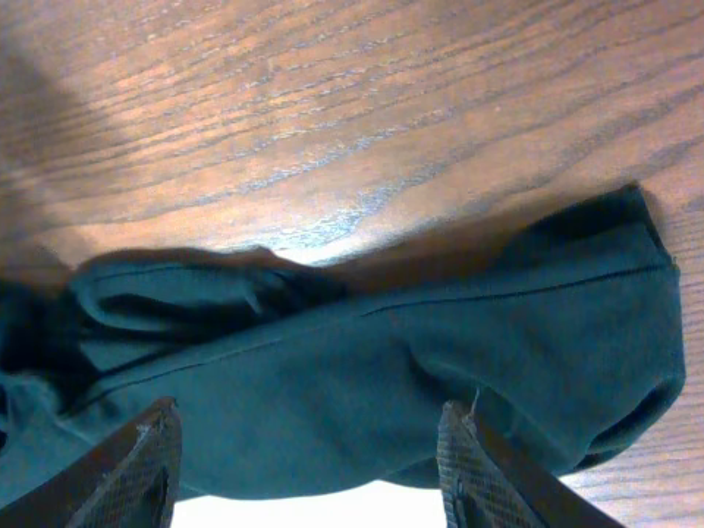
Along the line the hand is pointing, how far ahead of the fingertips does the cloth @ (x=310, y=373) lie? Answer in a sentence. Along the tool axis, the cloth sits beyond the tool tip by 0.128 m.
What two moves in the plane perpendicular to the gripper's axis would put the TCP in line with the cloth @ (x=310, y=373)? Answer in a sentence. The alignment correction needed for the cloth @ (x=310, y=373) in the gripper frame is 0.001 m to the left and 0.083 m down.
